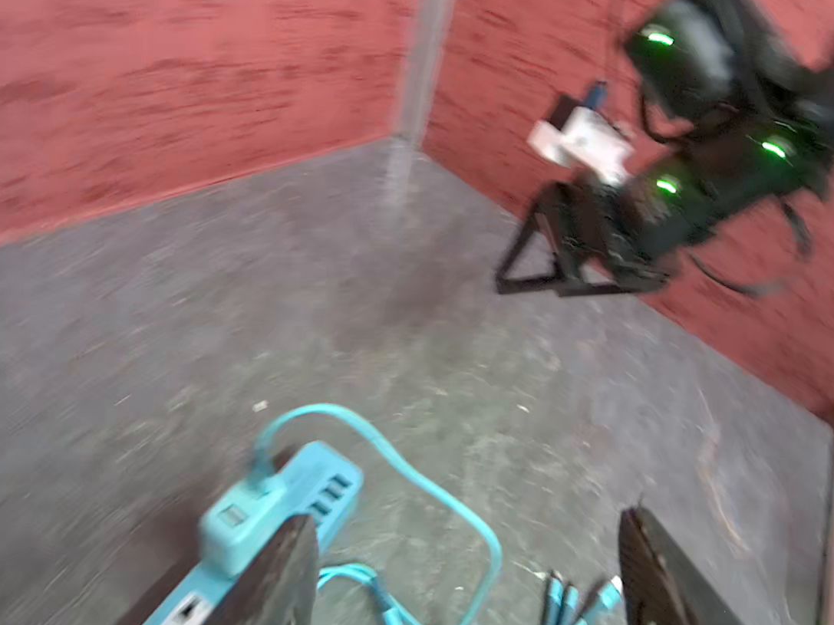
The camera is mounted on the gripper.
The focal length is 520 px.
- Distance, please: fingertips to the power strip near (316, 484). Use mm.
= 296
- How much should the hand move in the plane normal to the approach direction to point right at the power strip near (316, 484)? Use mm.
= 102 to the left, 209 down
